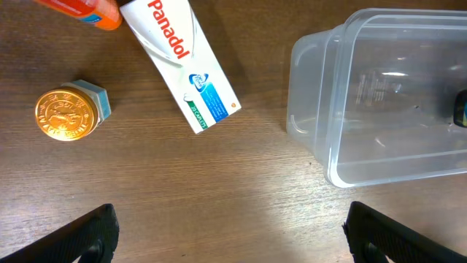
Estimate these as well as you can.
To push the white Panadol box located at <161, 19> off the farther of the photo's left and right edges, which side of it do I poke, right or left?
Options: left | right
left
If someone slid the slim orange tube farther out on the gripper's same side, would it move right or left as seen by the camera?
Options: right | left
left
